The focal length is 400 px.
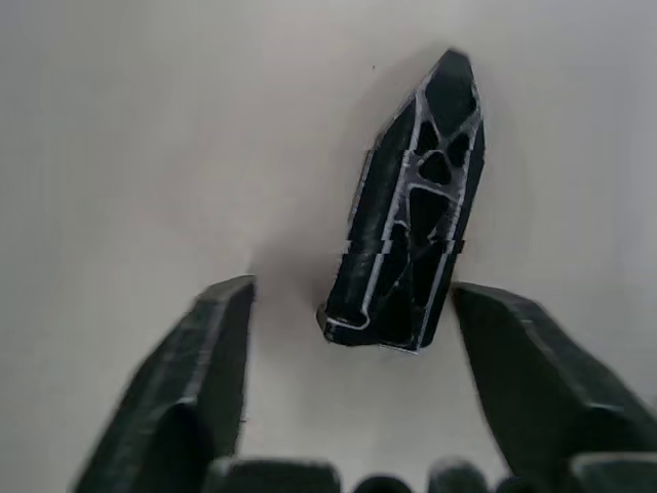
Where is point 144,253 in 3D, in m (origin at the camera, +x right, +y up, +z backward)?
(-0.047, -0.001, -0.101)

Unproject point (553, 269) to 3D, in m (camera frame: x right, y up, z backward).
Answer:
(0.055, -0.005, -0.100)

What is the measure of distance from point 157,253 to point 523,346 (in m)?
0.085

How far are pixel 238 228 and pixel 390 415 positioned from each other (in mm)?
61

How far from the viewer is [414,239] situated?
0.092m

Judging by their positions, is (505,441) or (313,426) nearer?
(505,441)

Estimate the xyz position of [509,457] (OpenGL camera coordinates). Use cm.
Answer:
(3.4, -4.0, -7.7)

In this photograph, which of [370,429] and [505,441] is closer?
[505,441]

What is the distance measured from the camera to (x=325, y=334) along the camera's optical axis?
0.323 feet

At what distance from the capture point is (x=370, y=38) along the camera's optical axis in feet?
0.318

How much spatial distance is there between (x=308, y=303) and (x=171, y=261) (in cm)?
3.6

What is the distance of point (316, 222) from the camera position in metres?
0.099

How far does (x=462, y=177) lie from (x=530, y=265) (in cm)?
2.8

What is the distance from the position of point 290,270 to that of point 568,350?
0.201ft

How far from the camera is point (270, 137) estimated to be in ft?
0.325

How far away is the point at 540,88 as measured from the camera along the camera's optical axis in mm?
97

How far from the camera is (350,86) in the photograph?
0.319 ft

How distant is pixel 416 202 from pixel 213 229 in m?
0.050

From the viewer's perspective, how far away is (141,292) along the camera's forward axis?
10.1cm

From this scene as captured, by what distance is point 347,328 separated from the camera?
9.5 centimetres

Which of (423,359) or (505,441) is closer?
(505,441)
